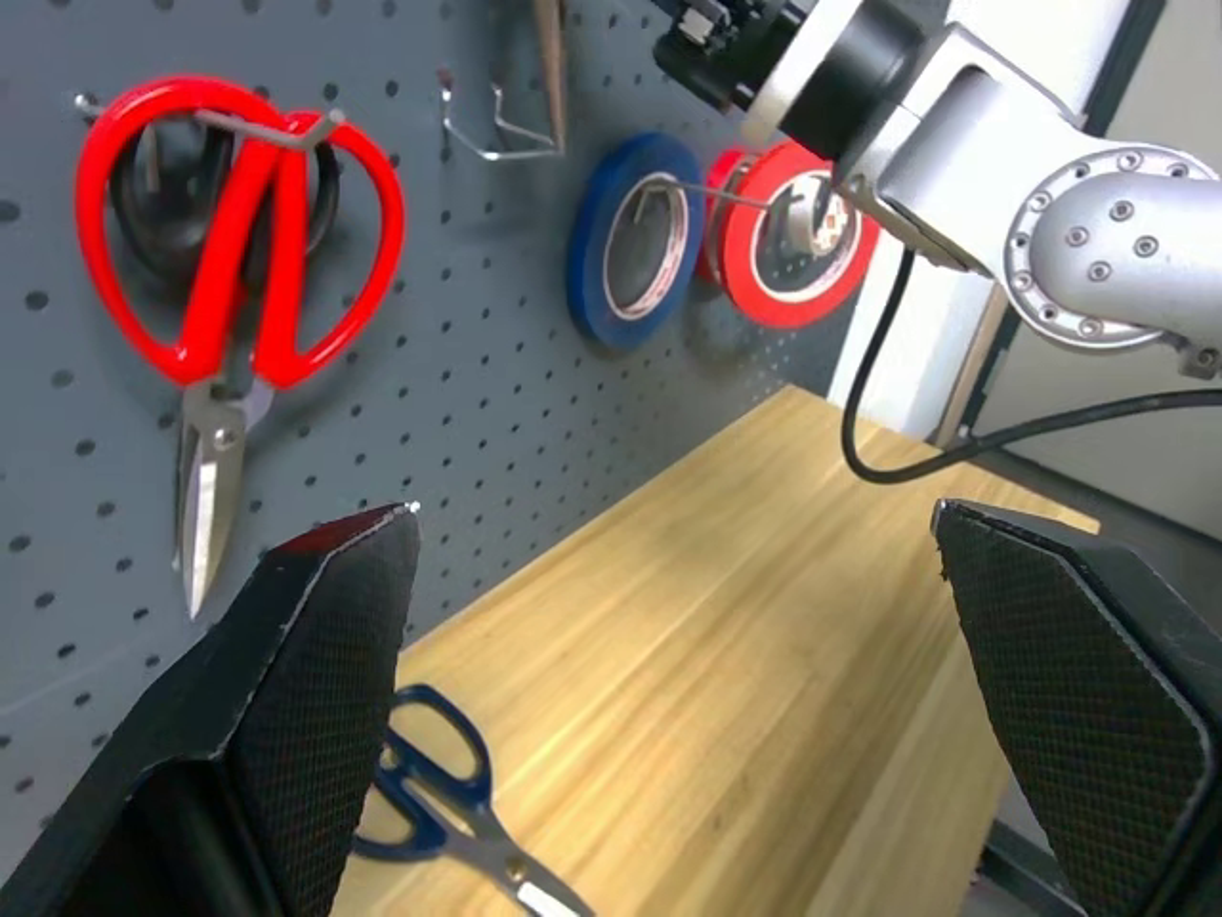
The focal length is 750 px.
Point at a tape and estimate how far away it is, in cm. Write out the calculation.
Pixel: (617, 306)
Endpoints: (609, 345), (661, 134)
Apparent span = sqrt((661 - 609)**2 + (345 - 134)**2) = 217 px
Physical span ~ 10.8 cm
Distance from the camera = focal length * physical span / apparent span = 750 * 10.8 / 217 = 37.3 cm
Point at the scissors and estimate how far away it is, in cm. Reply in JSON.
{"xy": [489, 851], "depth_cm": 31.8}
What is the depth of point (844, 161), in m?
0.24
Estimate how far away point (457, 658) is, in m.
0.41
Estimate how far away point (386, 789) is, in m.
0.33
